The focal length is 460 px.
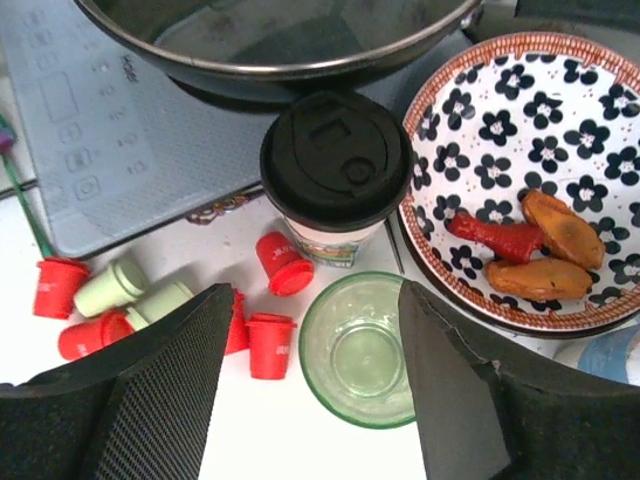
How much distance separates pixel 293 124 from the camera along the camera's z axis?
0.259 metres

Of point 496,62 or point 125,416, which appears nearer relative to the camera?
point 125,416

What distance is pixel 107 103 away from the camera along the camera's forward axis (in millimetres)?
358

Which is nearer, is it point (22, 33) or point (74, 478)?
point (74, 478)

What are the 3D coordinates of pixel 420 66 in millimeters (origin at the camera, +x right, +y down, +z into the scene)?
(79, -137, 360)

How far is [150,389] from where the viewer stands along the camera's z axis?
0.082 metres

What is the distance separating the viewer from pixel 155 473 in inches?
3.32

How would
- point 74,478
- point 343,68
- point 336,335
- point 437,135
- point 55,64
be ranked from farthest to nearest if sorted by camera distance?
1. point 55,64
2. point 437,135
3. point 336,335
4. point 343,68
5. point 74,478

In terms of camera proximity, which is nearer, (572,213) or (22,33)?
(572,213)

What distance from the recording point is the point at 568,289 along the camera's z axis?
301 mm

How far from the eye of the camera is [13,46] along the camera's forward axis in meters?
0.380

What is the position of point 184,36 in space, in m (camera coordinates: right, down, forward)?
(-0.103, -0.155, 0.347)

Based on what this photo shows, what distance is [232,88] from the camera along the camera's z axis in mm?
279

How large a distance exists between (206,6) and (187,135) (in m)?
0.104

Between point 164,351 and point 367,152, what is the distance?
0.185 m

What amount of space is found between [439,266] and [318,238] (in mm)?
82

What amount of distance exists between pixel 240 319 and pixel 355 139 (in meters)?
0.149

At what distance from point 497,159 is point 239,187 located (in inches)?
7.54

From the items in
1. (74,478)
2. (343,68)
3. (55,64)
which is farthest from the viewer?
(55,64)

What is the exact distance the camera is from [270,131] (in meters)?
0.269

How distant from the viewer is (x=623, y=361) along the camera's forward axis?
247mm

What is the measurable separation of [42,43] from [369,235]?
322mm

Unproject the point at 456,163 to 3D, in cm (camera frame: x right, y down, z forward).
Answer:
(10.1, -5.7, 34.0)
